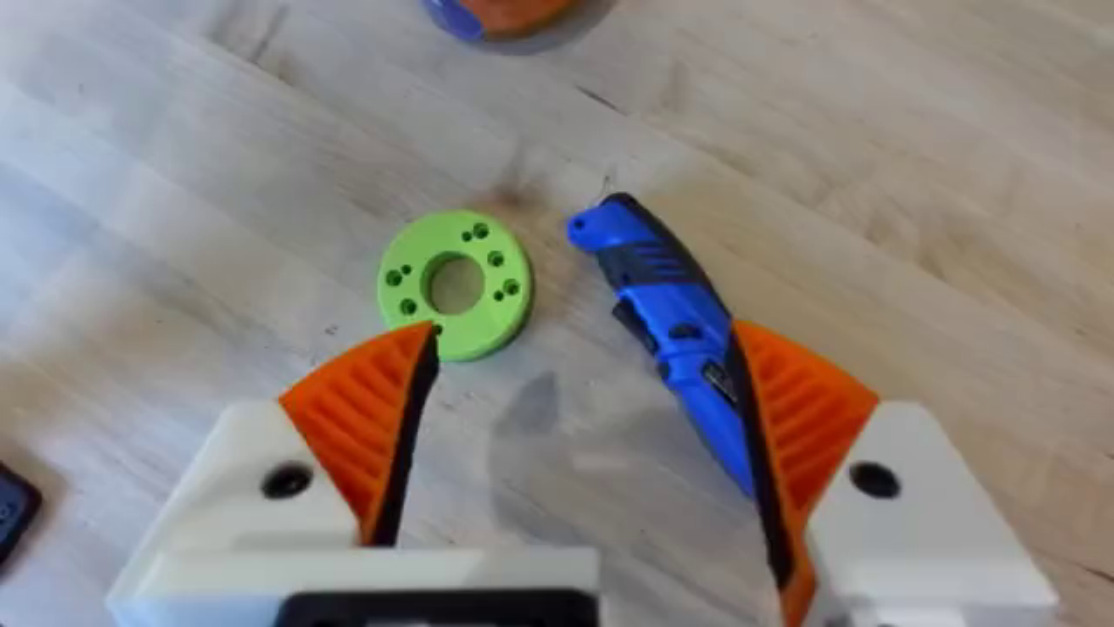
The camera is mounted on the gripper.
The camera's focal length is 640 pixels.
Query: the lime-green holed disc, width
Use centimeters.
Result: 8.8cm
